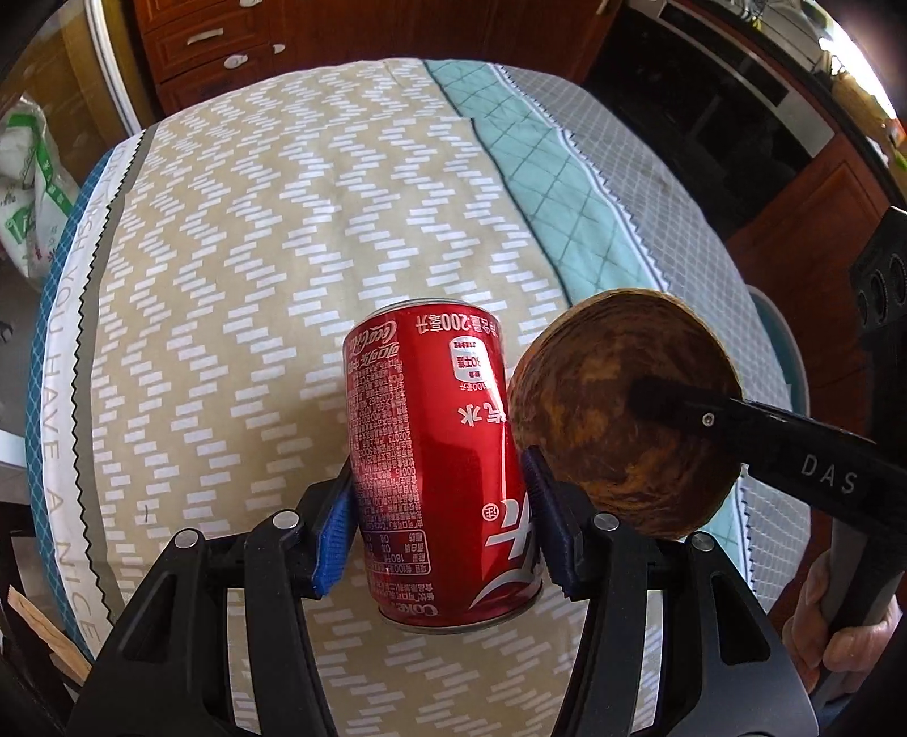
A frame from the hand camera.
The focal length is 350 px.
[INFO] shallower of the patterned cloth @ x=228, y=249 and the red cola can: The red cola can.
